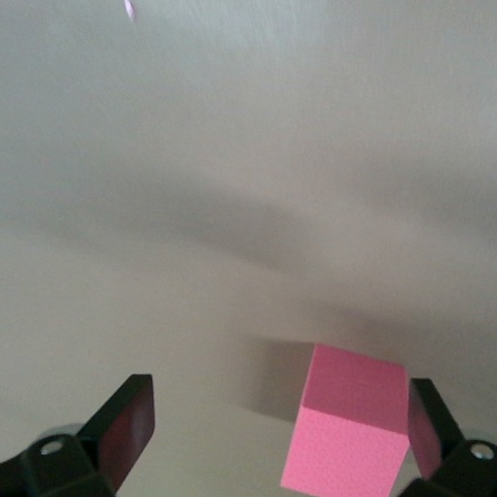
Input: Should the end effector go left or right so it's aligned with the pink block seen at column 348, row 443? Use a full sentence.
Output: To center on the pink block seen at column 348, row 443, the arm must translate right.
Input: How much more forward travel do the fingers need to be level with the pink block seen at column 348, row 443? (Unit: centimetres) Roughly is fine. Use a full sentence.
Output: Along the gripper's pointing direction, the pink block seen at column 348, row 443 lies ahead of the fingertips by 6 centimetres.
